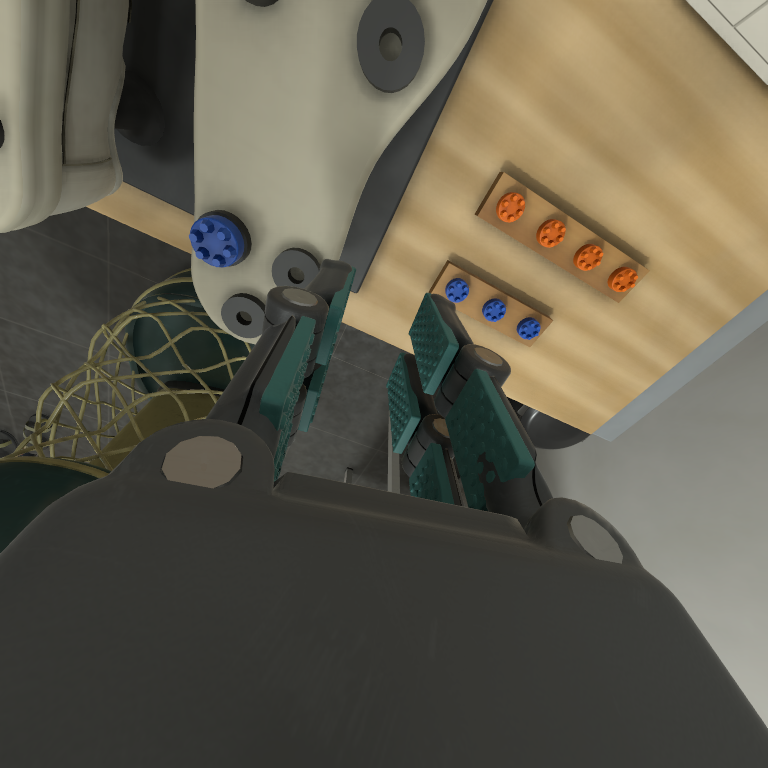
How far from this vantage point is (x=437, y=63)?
12.4cm

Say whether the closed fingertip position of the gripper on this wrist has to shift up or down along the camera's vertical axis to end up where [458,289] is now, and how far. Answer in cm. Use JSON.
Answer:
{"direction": "up", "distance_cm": 7.8}

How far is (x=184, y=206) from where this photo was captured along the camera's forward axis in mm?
274

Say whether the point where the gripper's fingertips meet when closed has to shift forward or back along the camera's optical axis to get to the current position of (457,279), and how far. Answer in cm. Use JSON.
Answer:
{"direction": "forward", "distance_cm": 17.6}

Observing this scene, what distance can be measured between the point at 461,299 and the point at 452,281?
0.79 inches

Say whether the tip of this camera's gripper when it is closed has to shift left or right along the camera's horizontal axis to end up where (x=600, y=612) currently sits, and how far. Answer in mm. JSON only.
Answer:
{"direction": "right", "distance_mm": 30}

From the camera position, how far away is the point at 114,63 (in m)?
0.170

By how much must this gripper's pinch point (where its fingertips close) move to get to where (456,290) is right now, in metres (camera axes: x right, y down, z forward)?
(0.075, -0.077, 0.178)

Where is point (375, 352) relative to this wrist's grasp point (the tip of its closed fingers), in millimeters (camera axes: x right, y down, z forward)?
(-29, -111, 1125)

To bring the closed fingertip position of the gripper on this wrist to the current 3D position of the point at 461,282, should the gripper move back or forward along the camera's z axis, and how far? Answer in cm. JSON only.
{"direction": "forward", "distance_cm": 17.4}

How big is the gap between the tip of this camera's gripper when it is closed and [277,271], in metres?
0.076

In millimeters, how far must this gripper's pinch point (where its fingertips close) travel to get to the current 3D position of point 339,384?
1229

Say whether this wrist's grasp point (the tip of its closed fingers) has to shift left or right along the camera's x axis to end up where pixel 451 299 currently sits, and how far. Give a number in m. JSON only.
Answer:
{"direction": "right", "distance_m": 0.071}

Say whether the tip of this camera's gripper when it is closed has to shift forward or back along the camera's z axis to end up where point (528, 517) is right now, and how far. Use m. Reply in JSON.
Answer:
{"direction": "back", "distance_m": 0.072}

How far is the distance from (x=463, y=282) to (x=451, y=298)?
1.8cm

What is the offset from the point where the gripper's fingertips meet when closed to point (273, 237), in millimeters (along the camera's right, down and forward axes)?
(-51, -61, 32)

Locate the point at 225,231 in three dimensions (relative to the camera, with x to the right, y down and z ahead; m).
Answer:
(-0.072, -0.069, 0.144)

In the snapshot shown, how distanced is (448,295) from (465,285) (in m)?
0.018

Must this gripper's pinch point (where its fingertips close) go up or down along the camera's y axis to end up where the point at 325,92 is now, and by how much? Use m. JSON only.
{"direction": "up", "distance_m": 0.105}

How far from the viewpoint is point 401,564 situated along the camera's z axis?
0.109 ft
